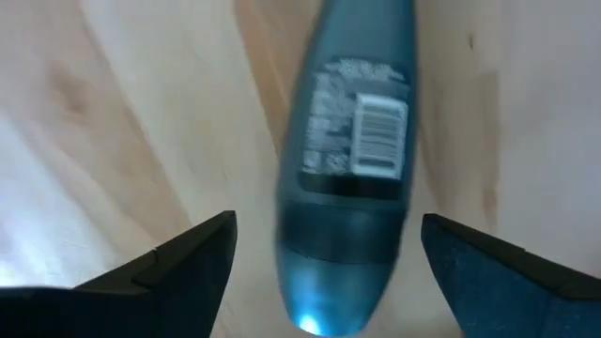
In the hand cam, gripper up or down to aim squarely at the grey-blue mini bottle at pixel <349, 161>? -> up
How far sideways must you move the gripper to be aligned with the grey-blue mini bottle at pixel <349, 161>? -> right 0.4 cm
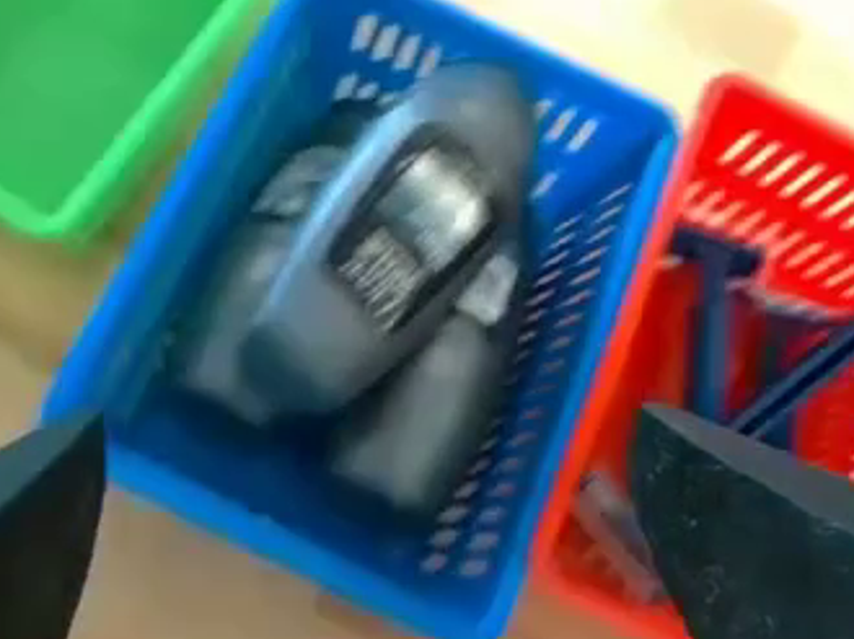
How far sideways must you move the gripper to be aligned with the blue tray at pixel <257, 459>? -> left 2.4 cm
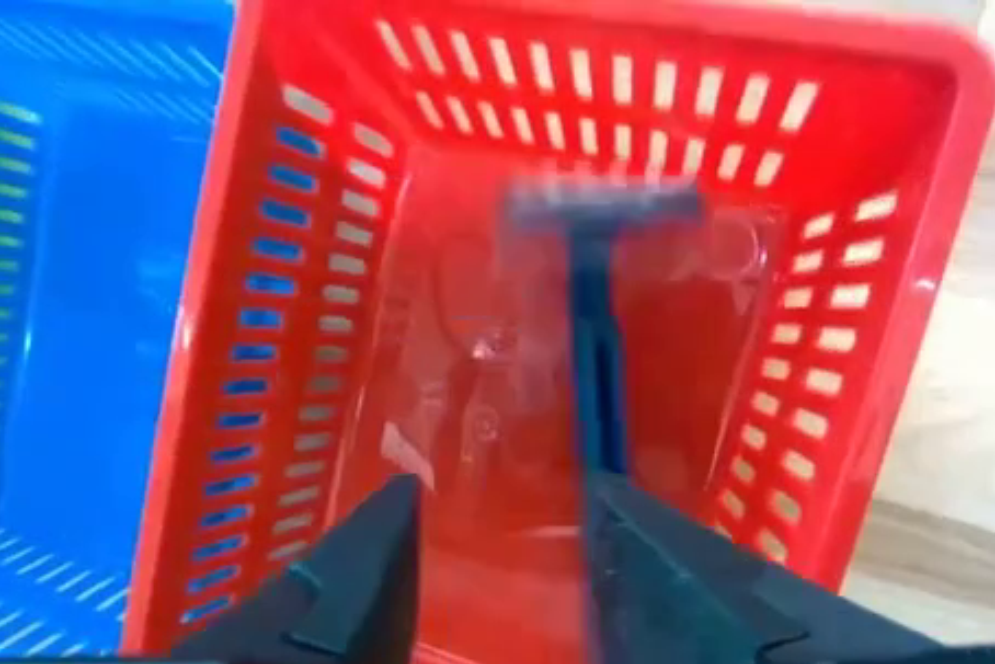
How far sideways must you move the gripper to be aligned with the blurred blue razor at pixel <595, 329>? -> right 2.1 cm
